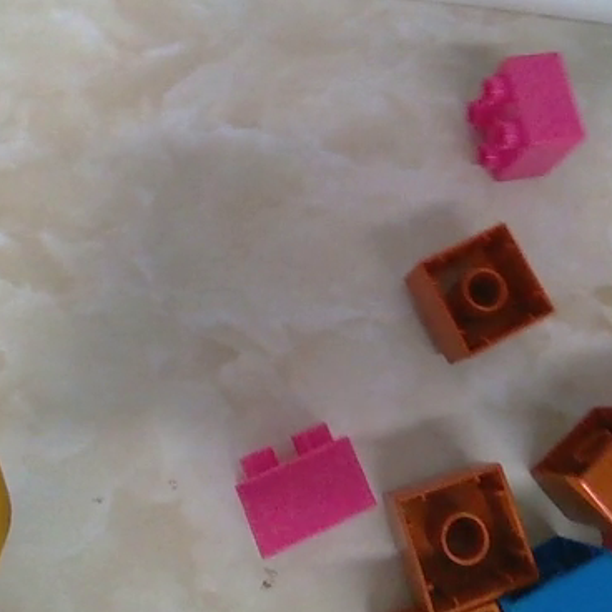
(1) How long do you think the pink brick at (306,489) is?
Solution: I'd say 3.2 centimeters.
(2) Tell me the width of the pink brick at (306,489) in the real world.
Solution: Somewhere near 2.1 centimeters.
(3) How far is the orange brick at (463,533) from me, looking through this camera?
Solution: Maybe 18.1 centimeters.
